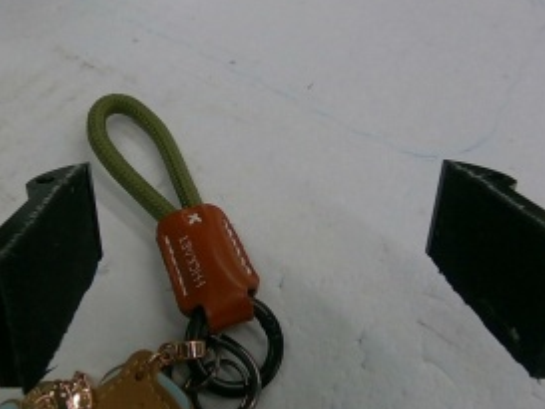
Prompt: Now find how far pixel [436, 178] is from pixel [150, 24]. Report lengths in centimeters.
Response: ~15.2 cm.

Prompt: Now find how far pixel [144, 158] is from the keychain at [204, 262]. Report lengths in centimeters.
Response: ~5.7 cm.

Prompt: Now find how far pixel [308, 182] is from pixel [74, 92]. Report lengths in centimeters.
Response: ~10.4 cm.

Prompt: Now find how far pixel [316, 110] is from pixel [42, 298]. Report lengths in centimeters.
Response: ~13.9 cm.

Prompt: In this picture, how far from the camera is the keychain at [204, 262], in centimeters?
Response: ~12.2 cm.

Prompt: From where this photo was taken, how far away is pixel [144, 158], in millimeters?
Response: ~158 mm.

